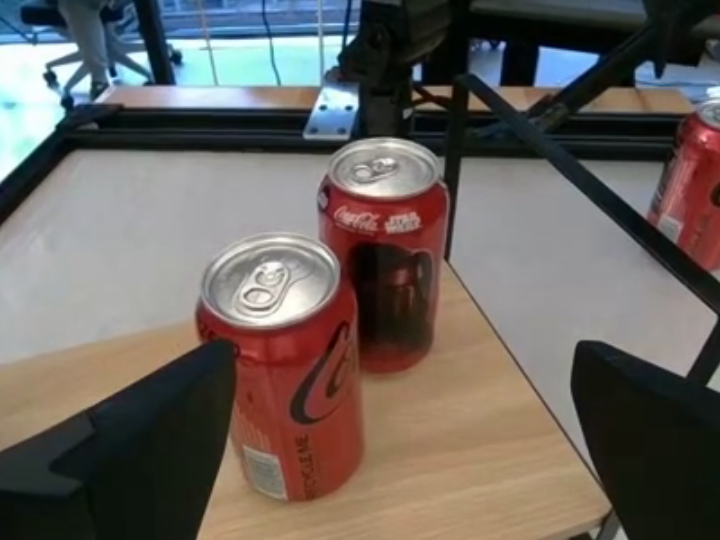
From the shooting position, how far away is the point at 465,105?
1.121 ft

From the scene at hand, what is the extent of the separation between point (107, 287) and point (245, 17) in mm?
2917

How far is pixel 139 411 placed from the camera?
7.4 centimetres

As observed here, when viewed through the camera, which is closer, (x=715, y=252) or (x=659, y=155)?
(x=715, y=252)

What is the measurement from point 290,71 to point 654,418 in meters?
2.851

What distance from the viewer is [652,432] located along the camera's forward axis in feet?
0.271

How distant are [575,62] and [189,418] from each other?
859mm

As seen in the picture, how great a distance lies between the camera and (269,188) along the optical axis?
57.8cm

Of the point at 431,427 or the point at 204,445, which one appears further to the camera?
the point at 431,427

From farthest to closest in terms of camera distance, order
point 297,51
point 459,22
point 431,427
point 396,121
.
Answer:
point 297,51, point 459,22, point 396,121, point 431,427

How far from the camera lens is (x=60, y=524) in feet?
0.175

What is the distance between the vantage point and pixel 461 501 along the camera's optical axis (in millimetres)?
275

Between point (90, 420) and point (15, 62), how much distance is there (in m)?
3.929

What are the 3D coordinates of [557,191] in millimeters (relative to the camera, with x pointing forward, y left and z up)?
(562, -186, 75)

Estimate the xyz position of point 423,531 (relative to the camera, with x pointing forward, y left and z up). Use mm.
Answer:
(264, -28, -118)

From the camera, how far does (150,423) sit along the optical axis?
7.1 centimetres

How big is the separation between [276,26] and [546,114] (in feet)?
9.264

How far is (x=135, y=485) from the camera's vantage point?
2.67 inches

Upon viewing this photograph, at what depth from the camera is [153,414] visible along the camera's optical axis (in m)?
0.074

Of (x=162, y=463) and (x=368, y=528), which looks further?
(x=368, y=528)

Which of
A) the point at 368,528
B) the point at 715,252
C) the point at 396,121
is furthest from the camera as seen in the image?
the point at 396,121

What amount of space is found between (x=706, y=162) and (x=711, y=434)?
40.7 cm

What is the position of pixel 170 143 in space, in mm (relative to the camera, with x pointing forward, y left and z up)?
(640, 213, 142)
